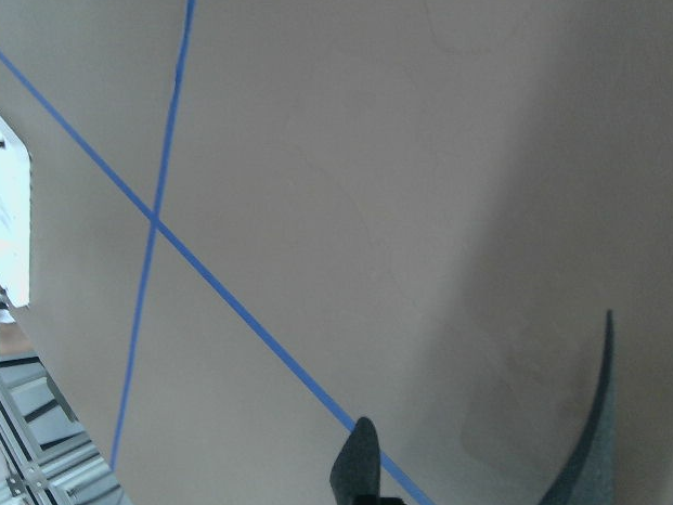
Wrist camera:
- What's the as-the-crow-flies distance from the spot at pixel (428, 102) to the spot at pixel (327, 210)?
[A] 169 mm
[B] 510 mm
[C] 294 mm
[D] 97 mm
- D
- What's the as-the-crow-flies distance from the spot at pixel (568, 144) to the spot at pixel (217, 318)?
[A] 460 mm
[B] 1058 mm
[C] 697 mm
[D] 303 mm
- D
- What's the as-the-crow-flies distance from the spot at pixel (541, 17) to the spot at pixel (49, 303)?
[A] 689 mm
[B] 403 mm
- A
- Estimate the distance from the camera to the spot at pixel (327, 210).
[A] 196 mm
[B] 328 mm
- B
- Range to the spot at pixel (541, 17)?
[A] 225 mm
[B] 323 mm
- A
